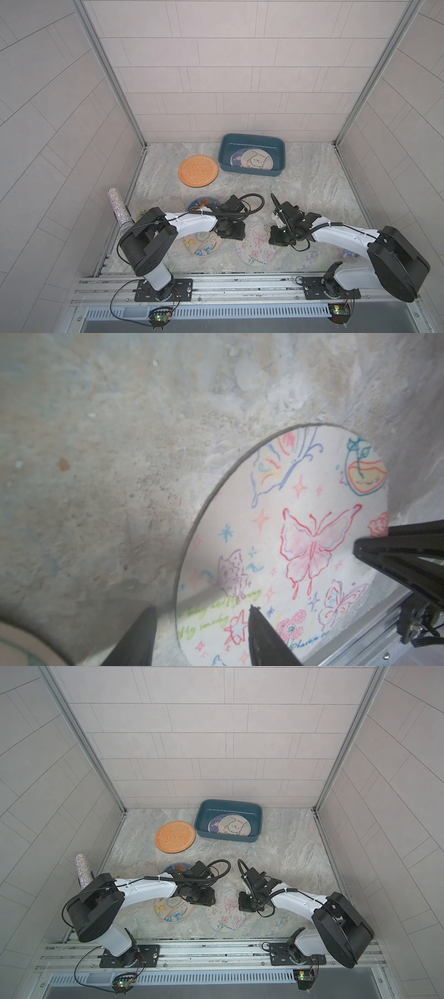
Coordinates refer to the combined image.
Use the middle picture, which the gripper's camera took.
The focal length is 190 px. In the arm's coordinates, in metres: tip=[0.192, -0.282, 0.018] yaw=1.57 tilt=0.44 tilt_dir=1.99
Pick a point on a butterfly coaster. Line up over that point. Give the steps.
Butterfly coaster: pixel (303, 535)
Going straight down, the gripper lands at: (199, 597)
Offset right in the picture ≈ 0.073 m
Offset up in the picture ≈ 0.022 m
Picture right, in the arm's axes = (cos(yaw), sin(yaw)) = (cos(1.57), sin(1.57)) = (0.001, 1.000)
Picture up, in the arm's axes = (-sin(yaw), cos(yaw)) = (-1.000, 0.001)
Move = offset right * picture right + offset up * picture up = 0.073 * (0.001, 1.000) + 0.022 * (-1.000, 0.001) = (-0.022, 0.073) m
New position = tip + move = (0.192, -0.282) + (-0.022, 0.073) = (0.170, -0.209) m
Length of the move = sqrt((-0.022)^2 + 0.073^2) = 0.076 m
Lined up before moving (within 0.02 m)? 0.076 >= 0.02, so no
